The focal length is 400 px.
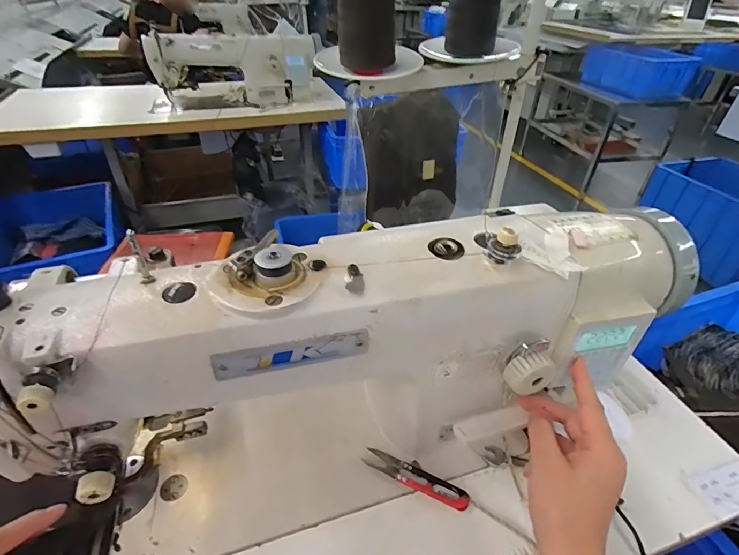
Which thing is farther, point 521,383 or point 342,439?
point 342,439

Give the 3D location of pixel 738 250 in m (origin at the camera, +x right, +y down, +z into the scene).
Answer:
(1.450, -0.106, 1.558)

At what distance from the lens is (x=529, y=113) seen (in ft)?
8.506

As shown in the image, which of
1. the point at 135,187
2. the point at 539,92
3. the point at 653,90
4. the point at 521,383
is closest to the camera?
the point at 521,383

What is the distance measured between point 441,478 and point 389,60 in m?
0.457

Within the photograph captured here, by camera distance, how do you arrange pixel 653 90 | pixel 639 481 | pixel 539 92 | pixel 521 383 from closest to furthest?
pixel 521 383, pixel 639 481, pixel 653 90, pixel 539 92

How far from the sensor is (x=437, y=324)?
304 millimetres

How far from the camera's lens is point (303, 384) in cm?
30.1

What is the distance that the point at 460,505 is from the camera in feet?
1.205

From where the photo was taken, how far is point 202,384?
0.891 ft

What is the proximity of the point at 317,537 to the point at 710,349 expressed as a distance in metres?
0.748

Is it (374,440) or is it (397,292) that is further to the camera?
(374,440)

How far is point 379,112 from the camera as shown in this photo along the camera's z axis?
0.523m

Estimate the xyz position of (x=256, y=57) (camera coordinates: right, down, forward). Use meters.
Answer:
(-0.378, -0.735, 1.322)

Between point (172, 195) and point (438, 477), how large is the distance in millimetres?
1637

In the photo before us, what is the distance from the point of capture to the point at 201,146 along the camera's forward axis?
65.68 inches

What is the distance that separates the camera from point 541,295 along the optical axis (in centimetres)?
32.1

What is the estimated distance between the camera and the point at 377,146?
0.548 meters

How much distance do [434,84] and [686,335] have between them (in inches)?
26.85

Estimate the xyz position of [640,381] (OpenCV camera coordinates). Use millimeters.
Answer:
(333, 128, 487)

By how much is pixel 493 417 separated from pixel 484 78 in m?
0.413

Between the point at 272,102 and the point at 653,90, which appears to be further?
the point at 653,90

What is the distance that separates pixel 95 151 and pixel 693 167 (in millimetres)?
2639
